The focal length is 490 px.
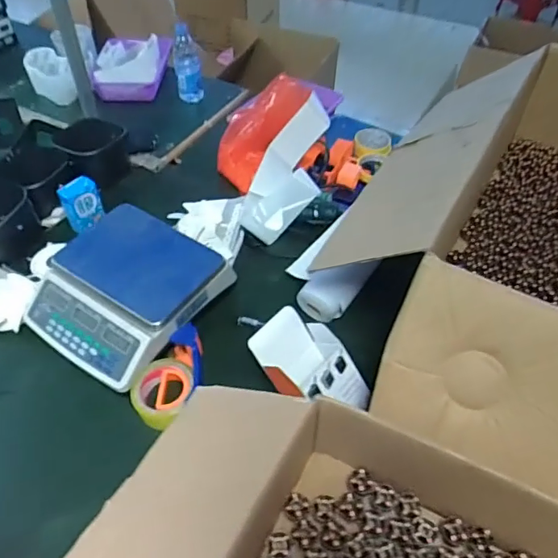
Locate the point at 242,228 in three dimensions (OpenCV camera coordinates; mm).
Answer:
(-75, -104, 1014)

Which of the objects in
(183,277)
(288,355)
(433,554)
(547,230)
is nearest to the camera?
(433,554)

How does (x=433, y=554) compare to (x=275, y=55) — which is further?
(x=275, y=55)

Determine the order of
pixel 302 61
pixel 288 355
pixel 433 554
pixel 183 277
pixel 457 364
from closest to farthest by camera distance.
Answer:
pixel 433 554 → pixel 457 364 → pixel 288 355 → pixel 183 277 → pixel 302 61

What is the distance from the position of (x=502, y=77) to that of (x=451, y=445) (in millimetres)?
779

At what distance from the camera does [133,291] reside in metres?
0.802

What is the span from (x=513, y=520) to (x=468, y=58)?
8.041 feet

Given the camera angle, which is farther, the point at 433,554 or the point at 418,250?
the point at 418,250

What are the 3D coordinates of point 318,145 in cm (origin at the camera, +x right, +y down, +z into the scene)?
(8.9, -30.3, 111.8)

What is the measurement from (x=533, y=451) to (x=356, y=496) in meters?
0.212

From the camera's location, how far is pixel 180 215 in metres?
1.041

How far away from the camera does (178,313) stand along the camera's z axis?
2.658ft

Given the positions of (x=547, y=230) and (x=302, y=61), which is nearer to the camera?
(x=547, y=230)

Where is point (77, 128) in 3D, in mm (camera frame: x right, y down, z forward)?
(-493, -367, 1202)

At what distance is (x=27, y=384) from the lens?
2.677 ft

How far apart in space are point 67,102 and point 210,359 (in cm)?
94.1

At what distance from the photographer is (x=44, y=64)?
1.463 m

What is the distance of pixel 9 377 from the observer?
82.7cm

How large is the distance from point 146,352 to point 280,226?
38.4 centimetres

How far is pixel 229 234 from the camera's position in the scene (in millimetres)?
1009

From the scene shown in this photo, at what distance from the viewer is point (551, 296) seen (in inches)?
32.43

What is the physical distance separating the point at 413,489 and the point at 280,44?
1713 mm

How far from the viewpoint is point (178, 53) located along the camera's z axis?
1.312 metres
